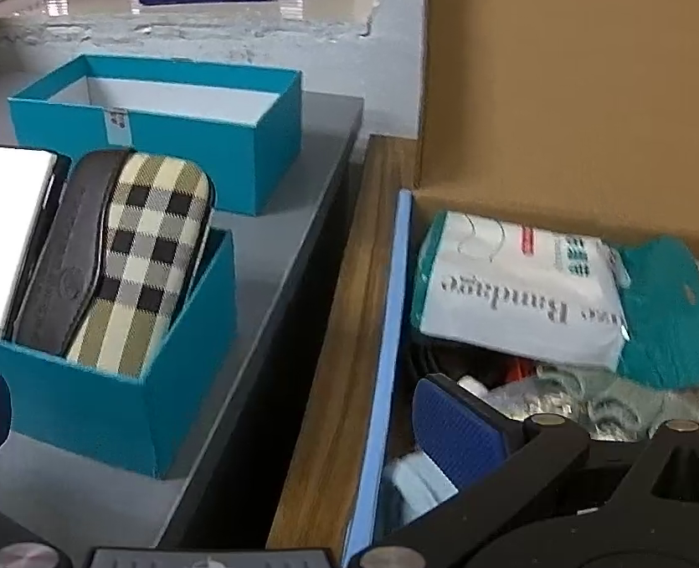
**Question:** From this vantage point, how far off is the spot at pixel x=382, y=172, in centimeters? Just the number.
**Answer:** 45.8

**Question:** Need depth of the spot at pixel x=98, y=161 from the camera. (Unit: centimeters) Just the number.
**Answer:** 22.3

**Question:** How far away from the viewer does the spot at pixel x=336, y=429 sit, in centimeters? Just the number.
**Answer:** 27.0

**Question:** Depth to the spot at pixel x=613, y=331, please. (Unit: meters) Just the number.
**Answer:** 0.243

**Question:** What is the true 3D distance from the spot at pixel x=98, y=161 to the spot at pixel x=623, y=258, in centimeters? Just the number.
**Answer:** 26.6

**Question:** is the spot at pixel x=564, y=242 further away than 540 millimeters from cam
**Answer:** no

